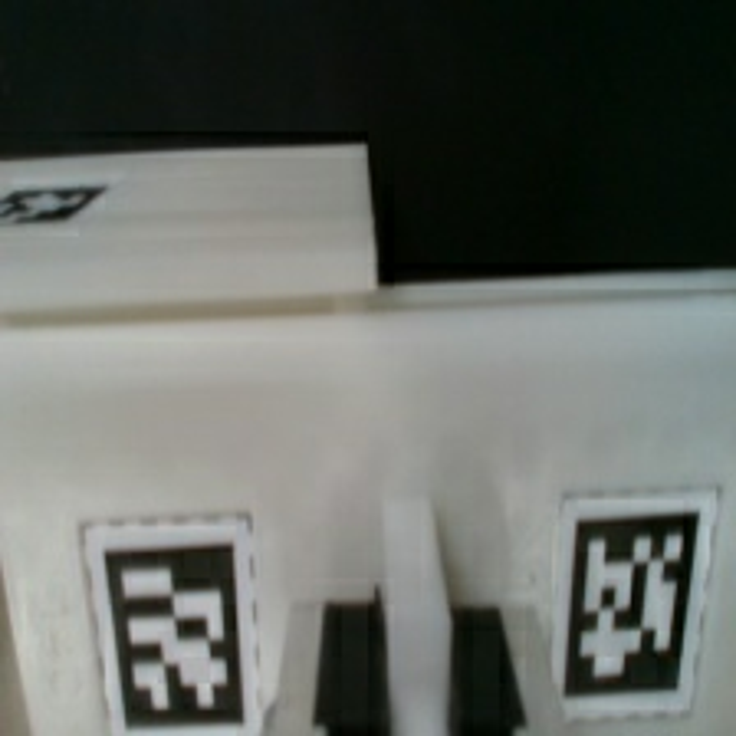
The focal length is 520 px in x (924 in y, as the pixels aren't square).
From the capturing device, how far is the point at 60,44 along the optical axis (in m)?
0.12

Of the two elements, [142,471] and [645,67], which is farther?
[645,67]

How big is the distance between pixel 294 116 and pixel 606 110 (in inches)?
2.99

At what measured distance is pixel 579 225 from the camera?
0.435 ft

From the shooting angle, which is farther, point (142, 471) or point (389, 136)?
point (389, 136)

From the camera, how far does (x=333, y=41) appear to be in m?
0.12

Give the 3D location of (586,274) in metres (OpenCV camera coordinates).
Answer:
(0.056, -0.013, 0.136)

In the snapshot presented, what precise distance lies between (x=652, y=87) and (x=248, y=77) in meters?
0.10

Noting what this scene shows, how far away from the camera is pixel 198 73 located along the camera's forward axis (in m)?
0.12

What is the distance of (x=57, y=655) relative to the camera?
0.11 m

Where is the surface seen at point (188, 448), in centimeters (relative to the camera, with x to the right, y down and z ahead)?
(-3.7, 1.0, 10.4)

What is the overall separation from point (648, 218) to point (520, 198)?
0.108 feet

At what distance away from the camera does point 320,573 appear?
0.11 meters

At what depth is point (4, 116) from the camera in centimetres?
12.6

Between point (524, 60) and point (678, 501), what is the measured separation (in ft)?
0.21

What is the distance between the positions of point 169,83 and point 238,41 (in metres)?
0.02

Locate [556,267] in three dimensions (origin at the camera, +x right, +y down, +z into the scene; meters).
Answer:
(0.048, -0.014, 0.135)

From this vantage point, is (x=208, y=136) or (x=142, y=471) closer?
(x=142, y=471)

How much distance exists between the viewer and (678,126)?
0.420 feet

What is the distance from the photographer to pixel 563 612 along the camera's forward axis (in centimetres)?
11.5
